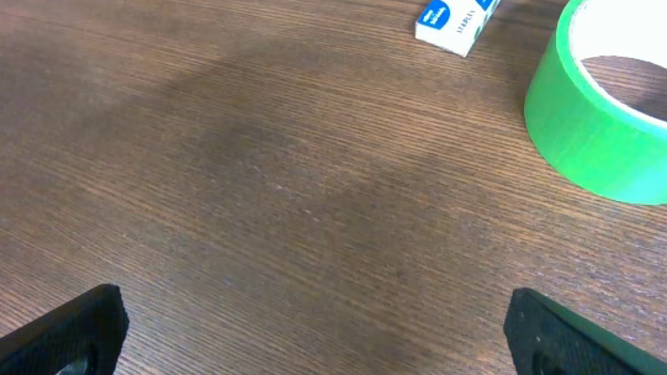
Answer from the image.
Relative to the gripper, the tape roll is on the right.
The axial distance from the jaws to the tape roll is 65 millimeters.
